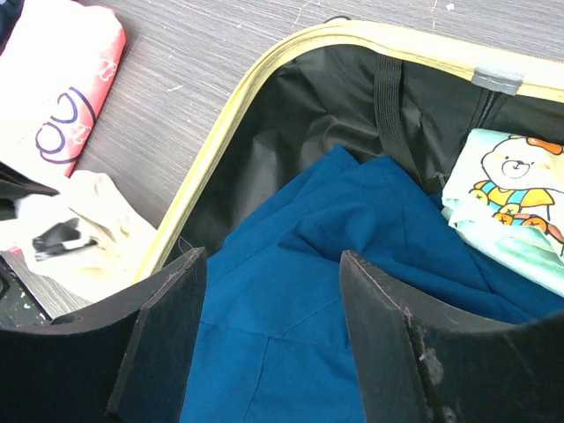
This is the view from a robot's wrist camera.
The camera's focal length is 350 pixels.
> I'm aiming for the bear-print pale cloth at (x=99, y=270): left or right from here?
Left
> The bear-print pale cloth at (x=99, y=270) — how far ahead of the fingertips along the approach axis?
11.0 cm
